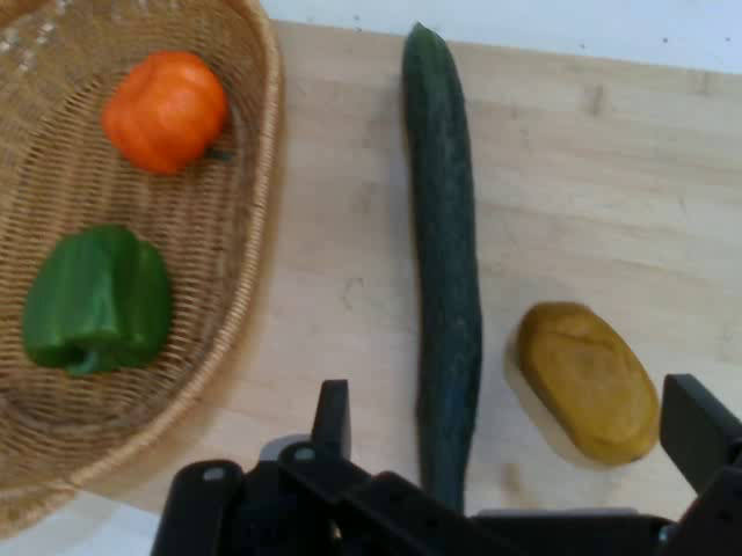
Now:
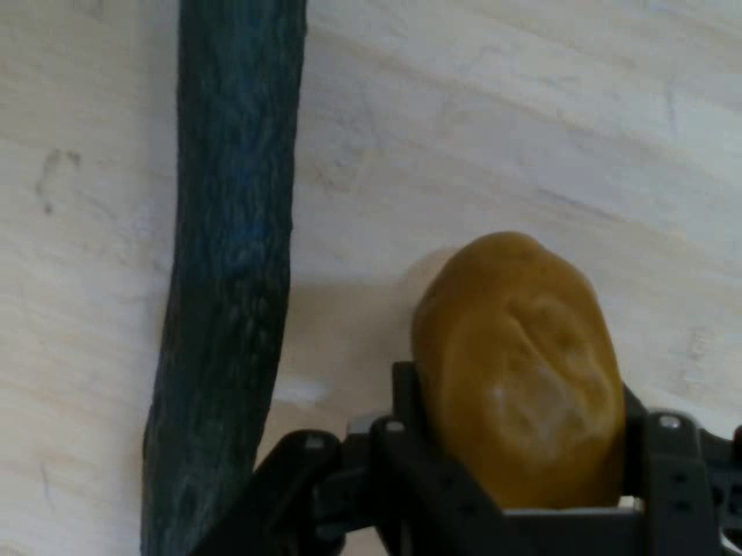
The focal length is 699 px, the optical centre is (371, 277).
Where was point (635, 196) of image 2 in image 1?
[671, 257]
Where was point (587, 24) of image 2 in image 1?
[624, 173]
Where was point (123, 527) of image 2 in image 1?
[409, 471]
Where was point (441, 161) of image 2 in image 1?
[555, 254]
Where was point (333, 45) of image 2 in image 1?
[487, 205]
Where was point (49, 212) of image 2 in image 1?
[352, 309]
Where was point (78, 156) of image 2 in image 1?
[364, 279]
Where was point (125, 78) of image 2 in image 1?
[383, 238]
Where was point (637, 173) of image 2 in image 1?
[669, 244]
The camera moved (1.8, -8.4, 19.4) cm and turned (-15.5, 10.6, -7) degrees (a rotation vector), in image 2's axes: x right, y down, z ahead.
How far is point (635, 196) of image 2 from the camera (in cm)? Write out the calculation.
Match in image 1: (671, 257)
Lens distortion: small
Corrected for the turn = (671, 257) rotated by (15.5, -10.6, 7) degrees = (547, 98)
Disparity in y = 98 - 196 = -98 px
Pixels from centre = 98 - 277 = -179 px
Depth = (focal length × move down - pixels from centre × move ahead) / disparity = (699 × (-8.4) - (-179) × 19.4) / (-98) = (-5871.6 - (-3472.6)) / (-98) = -2399 / (-98) = 24.5 cm
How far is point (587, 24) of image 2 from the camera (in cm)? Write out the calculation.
Match in image 1: (624, 173)
Lens distortion: small
Corrected for the turn = (624, 173) rotated by (15.5, -10.6, 7) degrees = (521, 3)
Disparity in x = 521 - 587 = -66 px
Pixels from centre = 521 - 371 = 150 px
Depth = (focal length × move right - pixels from centre × move ahead) / disparity = (699 × 1.8 - 150 × 19.4) / (-66) = (1258.2 - 2910) / (-66) = -1651.8 / (-66) = 25.0 cm
